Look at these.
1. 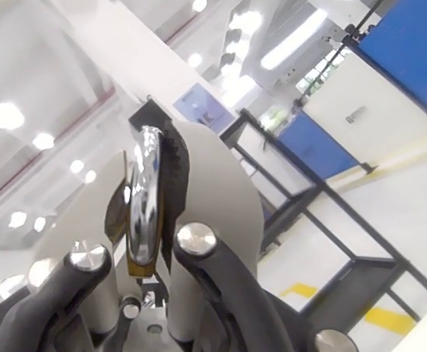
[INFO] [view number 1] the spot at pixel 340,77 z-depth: 321 centimeters
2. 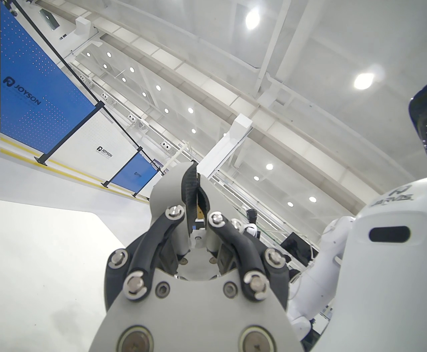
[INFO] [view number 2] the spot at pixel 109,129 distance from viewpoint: 254 centimeters
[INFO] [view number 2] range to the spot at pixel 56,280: 32 centimeters
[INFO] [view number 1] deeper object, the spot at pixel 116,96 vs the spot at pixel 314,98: the spot at pixel 116,96
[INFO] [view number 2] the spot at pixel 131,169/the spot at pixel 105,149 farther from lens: the spot at pixel 131,169
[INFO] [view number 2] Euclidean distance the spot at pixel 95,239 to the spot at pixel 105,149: 264 centimeters
